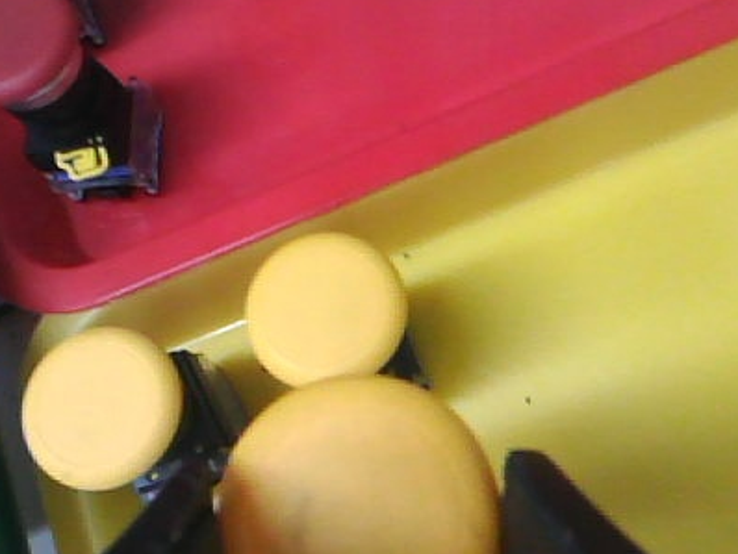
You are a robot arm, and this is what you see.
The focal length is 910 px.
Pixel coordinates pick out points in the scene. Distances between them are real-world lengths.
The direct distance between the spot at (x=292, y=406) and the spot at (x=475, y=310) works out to 17.1 cm.
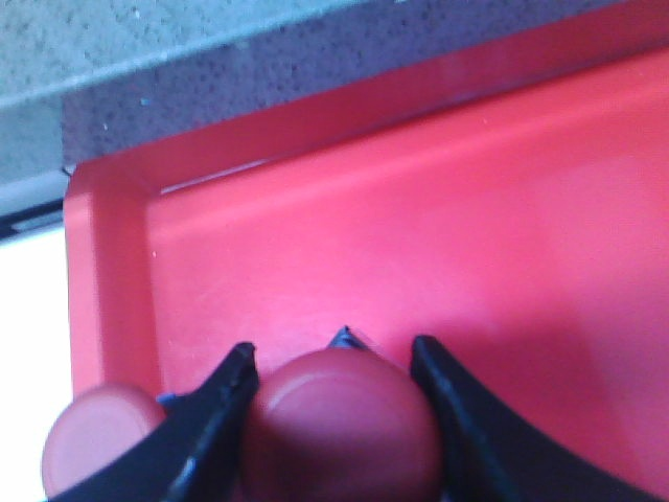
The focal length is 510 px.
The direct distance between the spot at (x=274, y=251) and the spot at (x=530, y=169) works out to 12.1 cm.
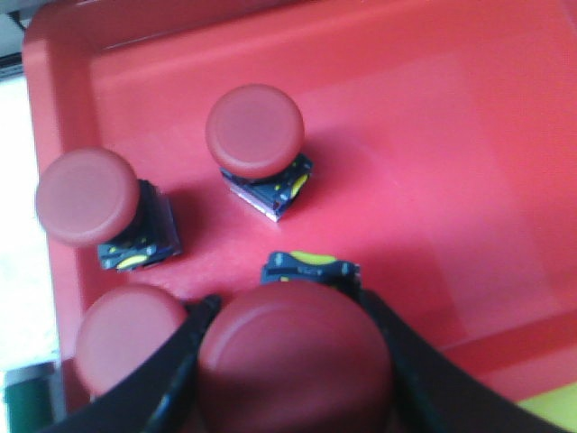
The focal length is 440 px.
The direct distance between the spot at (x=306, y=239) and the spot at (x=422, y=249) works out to 6.0 cm.
